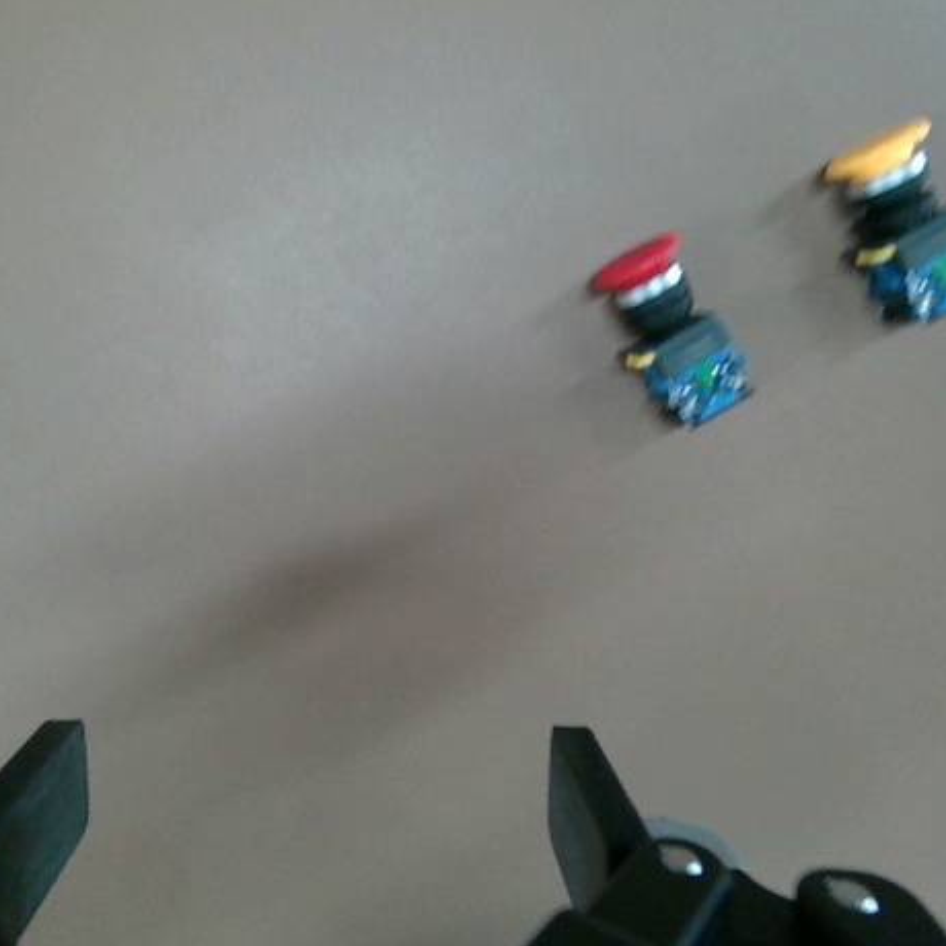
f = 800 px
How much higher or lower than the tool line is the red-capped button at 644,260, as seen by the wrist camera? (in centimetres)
up 12.2
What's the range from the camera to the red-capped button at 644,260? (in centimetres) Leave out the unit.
32.9
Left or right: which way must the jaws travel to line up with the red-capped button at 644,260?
right
